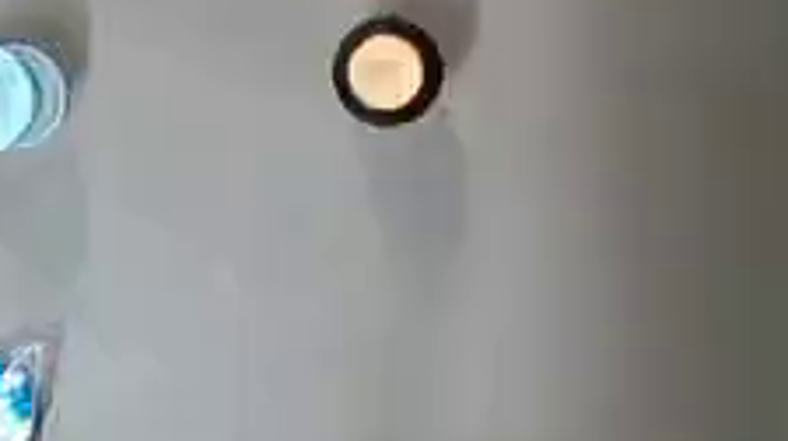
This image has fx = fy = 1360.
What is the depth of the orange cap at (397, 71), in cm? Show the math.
Physical span ~ 4.3 cm
Edge pixels: (334, 71), (443, 71)
Apparent span = 443 - 334 = 109 px
Depth = focal length * physical span / apparent span = 1360 * 4.3 / 109 = 53.7 cm
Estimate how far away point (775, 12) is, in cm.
61.7
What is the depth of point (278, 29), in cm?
61.5
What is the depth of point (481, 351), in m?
0.631
